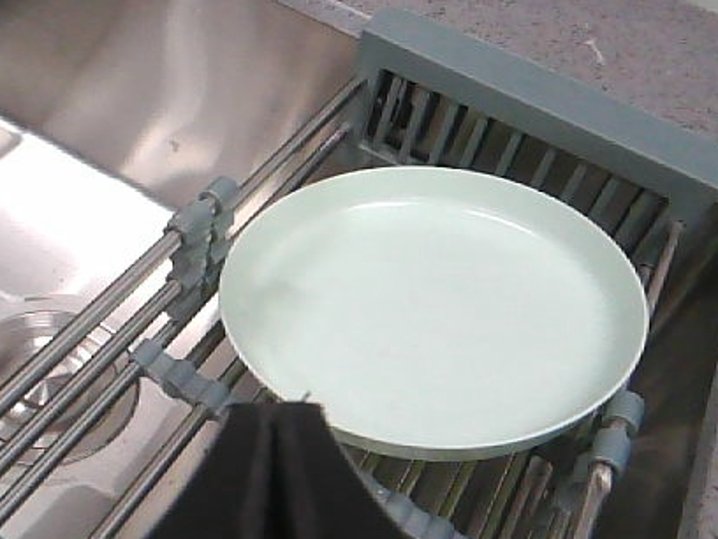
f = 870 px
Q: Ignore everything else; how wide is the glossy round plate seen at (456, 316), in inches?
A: Approx. 6.5 inches.
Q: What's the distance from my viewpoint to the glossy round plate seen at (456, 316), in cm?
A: Approx. 37.7 centimeters.
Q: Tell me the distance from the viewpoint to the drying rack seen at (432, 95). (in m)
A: Approx. 0.449 meters.
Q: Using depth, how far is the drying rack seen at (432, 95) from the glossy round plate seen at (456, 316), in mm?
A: Approx. 130 millimeters.
